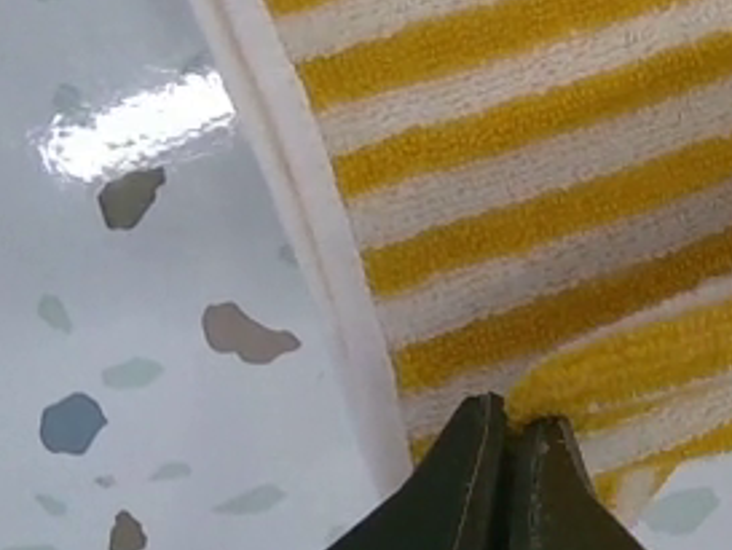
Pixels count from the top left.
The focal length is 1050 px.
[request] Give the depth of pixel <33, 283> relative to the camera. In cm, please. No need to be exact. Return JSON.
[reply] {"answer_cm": 21}
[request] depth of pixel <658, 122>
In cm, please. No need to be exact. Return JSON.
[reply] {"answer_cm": 18}
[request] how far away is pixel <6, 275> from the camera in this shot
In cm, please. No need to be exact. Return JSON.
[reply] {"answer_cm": 21}
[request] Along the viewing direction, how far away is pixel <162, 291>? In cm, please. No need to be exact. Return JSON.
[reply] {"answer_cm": 21}
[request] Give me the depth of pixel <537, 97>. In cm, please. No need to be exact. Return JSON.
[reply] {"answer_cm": 18}
